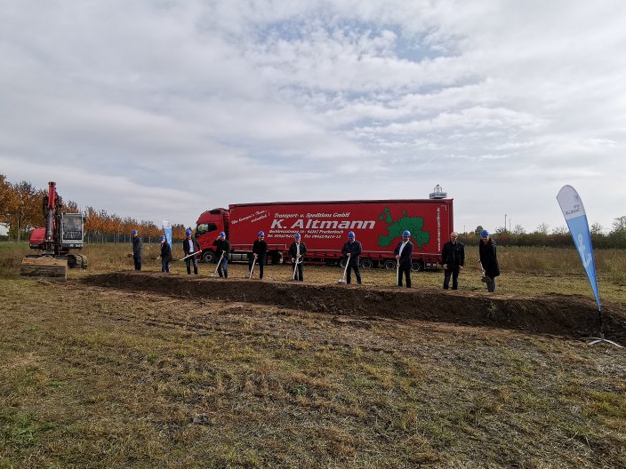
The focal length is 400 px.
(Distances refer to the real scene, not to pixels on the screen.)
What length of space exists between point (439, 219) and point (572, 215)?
11968 mm

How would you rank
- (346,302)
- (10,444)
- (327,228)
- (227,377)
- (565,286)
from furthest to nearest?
(327,228) → (565,286) → (346,302) → (227,377) → (10,444)

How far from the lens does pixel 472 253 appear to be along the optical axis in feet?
98.0

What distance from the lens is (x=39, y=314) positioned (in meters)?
8.08

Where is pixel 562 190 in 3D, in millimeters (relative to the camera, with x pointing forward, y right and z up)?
(6825, 4162, 734)

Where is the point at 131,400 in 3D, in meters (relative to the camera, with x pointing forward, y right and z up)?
(3.97, -1.80, -1.64)

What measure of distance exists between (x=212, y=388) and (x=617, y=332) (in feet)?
22.4

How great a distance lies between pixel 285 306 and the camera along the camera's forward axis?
32.7 feet

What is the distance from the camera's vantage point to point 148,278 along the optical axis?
13175mm

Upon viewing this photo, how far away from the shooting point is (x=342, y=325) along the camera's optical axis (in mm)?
7971

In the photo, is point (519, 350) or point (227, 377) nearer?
point (227, 377)

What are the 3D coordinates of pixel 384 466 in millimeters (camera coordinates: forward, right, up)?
(2926, 511, -1667)

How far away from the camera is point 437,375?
4964 millimetres

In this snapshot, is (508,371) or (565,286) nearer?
(508,371)

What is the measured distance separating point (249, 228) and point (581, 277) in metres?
16.4

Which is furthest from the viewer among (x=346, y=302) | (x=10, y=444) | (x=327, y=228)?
(x=327, y=228)

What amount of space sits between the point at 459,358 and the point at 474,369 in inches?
20.0

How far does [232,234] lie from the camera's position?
74.5ft

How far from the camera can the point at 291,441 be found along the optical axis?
129 inches

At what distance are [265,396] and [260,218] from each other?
18370 millimetres

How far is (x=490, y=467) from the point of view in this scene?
2959 mm

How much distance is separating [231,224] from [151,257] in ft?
26.0

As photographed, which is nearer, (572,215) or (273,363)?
(273,363)
